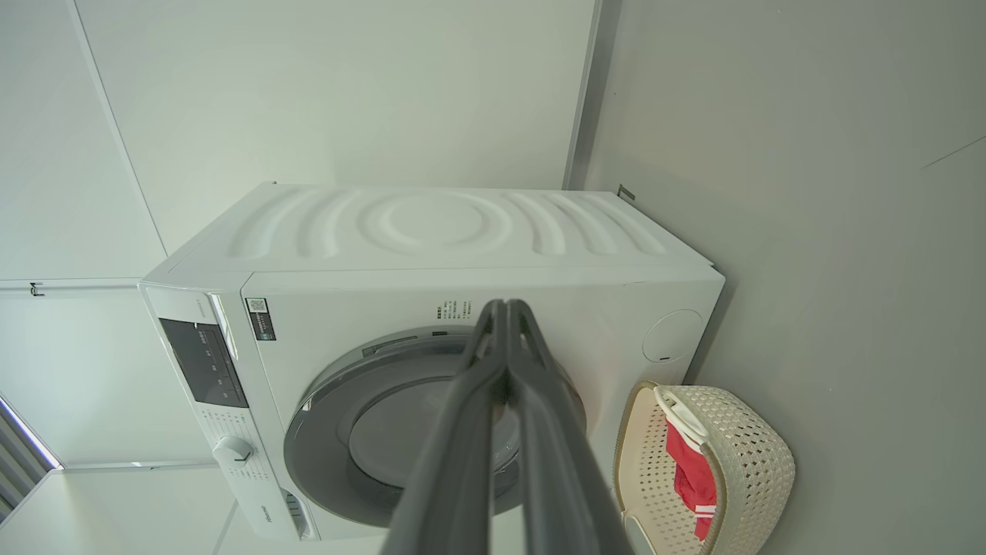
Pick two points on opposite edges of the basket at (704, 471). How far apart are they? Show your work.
Real size ≈ 27.6 cm
Opposite edges: (614, 464), (793, 479)
Size in pixels = √((793 − 614)² + (479 − 464)²) = 180 px
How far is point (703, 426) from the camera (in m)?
0.474
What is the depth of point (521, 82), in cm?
87.6
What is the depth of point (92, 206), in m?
0.888
